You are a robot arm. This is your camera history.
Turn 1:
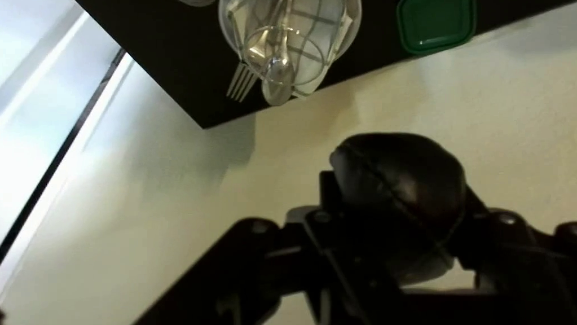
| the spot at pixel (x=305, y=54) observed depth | 42.4 cm |
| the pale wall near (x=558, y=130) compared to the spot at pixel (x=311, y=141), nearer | The pale wall near (x=558, y=130) |
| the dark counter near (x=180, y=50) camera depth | 58.1 cm |
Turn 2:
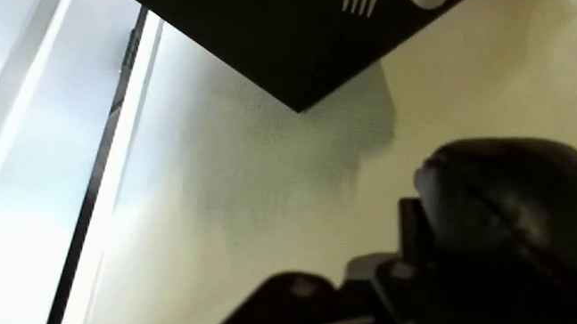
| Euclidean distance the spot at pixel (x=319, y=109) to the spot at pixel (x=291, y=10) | 12.0 cm |
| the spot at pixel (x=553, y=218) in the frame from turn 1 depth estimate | 33.7 cm |
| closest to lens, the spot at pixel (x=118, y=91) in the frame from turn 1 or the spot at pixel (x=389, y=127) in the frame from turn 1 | The spot at pixel (x=389, y=127) in the frame from turn 1 |
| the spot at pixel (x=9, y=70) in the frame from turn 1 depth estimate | 97.4 cm |
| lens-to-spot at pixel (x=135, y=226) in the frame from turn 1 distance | 66.3 cm |
